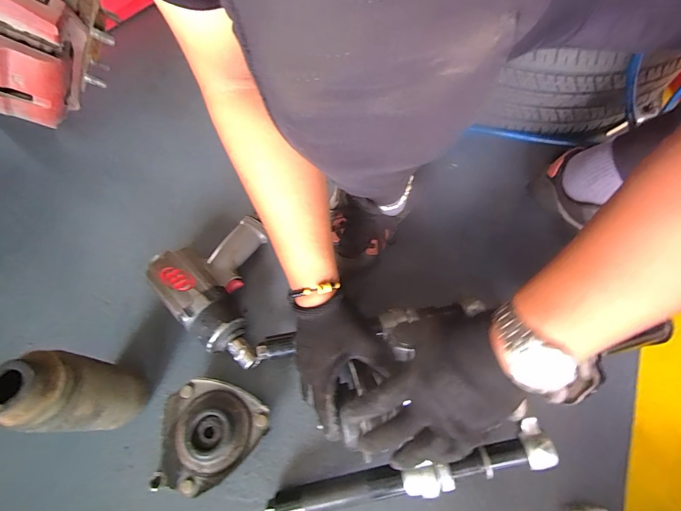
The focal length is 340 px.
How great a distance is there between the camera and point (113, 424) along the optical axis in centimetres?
41.5

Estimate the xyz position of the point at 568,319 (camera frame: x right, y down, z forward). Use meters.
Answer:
(0.155, 0.043, 0.230)

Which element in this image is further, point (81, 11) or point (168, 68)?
point (168, 68)

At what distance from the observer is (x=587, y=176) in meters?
0.477

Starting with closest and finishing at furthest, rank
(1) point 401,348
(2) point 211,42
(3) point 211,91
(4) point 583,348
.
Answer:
(4) point 583,348, (2) point 211,42, (3) point 211,91, (1) point 401,348

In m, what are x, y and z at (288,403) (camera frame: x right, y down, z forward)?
(-0.070, 0.197, 0.454)

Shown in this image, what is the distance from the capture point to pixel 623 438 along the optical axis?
1.410ft

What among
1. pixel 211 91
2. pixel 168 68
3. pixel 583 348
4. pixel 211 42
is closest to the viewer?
pixel 583 348

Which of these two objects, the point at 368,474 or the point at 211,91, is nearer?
the point at 211,91

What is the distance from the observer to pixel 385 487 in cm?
36.6

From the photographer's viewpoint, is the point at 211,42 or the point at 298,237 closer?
the point at 211,42

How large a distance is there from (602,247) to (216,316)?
0.417 meters

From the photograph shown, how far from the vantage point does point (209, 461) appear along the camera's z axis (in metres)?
0.396

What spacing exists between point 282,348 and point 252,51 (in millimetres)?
344

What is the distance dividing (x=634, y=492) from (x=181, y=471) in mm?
536

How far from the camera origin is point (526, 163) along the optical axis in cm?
61.4

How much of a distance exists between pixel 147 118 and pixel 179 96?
0.300 ft

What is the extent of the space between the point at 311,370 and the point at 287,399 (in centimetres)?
12.8

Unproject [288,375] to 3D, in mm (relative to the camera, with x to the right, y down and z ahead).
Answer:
(-72, 166, 471)

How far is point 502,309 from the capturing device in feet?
0.890

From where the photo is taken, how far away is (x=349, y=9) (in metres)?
0.126

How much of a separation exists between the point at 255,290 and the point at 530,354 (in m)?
0.399

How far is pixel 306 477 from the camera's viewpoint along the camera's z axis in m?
0.414
